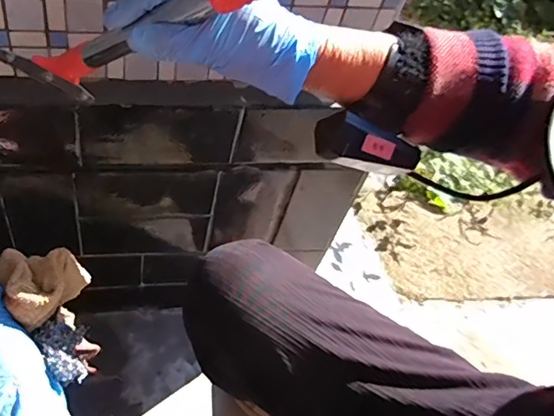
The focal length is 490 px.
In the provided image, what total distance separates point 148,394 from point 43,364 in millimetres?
626

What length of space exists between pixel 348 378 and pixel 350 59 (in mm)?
280

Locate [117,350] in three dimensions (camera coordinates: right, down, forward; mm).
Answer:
(-321, 284, 955)

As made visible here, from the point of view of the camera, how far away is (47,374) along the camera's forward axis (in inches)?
12.64

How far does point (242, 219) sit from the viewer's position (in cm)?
109.7

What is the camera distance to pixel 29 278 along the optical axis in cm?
33.3

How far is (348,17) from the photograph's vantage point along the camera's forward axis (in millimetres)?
574

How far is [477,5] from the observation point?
2.514 m

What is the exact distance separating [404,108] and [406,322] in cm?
99.9

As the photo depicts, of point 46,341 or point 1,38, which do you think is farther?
point 1,38

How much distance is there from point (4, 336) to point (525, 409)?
1.094ft

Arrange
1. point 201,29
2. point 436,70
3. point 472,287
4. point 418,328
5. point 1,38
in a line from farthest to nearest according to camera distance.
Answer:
point 472,287, point 418,328, point 1,38, point 436,70, point 201,29

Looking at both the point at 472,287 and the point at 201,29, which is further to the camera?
the point at 472,287

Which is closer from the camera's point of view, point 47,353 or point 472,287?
point 47,353

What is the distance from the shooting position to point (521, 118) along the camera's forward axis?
0.355 meters

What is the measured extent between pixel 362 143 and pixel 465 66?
0.080 m

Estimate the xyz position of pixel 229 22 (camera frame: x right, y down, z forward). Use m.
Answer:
(-0.031, -0.117, 0.301)

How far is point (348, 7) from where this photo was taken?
22.33 inches

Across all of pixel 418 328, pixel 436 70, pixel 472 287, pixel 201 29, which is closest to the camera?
pixel 201 29

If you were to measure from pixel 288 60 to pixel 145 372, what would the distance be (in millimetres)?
775

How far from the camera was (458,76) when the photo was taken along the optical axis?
0.339 meters

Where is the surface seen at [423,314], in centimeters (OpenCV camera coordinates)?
(33.9, 25.5, 130.8)

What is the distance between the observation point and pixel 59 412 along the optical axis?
31.2cm
